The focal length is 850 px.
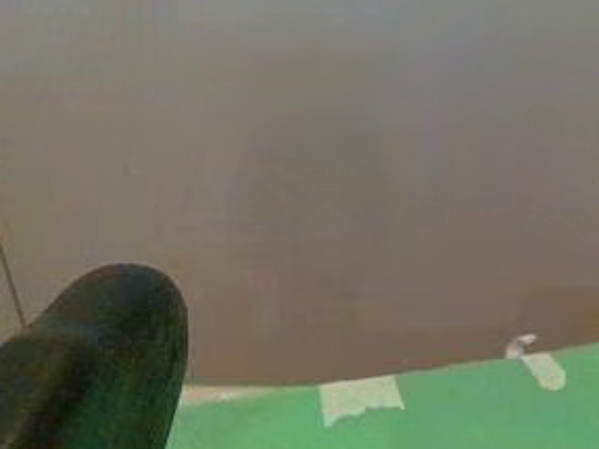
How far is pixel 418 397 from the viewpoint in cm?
46.3

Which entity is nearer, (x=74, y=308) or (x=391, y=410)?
(x=74, y=308)

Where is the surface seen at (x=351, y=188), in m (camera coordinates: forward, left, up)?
(0.822, -0.052, 0.033)

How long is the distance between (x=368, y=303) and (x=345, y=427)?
43.2 cm

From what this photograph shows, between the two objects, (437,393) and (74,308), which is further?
(437,393)

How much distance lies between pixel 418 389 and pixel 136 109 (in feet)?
1.434

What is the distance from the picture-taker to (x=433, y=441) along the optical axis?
1.413ft

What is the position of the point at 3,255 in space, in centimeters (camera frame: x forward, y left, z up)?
(86.4, 28.6, -3.2)

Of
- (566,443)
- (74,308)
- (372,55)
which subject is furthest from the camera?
(372,55)

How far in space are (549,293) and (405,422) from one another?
1.535ft

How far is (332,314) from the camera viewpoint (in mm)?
884

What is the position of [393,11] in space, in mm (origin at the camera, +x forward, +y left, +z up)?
(740, -83, 184)

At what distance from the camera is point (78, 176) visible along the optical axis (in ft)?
2.725

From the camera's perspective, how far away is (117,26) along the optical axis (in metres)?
0.762

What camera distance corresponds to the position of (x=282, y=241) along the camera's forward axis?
33.44 inches

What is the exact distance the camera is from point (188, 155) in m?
0.815

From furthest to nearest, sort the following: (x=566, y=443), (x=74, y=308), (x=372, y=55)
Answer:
(x=372, y=55) > (x=566, y=443) > (x=74, y=308)

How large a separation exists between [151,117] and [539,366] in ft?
1.507

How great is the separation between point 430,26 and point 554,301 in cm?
32.2

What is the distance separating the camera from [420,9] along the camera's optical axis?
738mm

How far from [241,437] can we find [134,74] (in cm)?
42.6

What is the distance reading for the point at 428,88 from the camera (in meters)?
0.772
